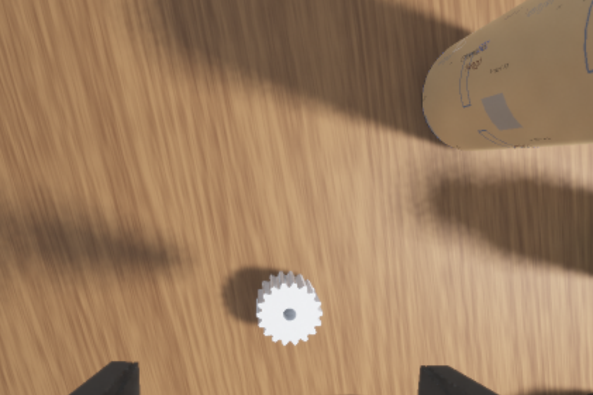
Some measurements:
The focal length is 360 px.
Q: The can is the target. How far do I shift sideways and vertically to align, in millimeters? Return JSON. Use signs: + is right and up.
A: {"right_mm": 74, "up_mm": 91}
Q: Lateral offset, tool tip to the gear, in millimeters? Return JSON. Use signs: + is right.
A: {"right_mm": 8}
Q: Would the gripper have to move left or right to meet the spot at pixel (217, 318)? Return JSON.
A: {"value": "left"}
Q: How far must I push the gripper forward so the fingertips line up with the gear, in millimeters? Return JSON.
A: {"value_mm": 71}
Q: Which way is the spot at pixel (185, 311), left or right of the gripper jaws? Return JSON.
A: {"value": "left"}
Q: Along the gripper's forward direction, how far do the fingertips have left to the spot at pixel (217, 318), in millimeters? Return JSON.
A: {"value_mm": 92}
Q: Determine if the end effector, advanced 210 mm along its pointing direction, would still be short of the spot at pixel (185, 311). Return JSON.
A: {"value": false}
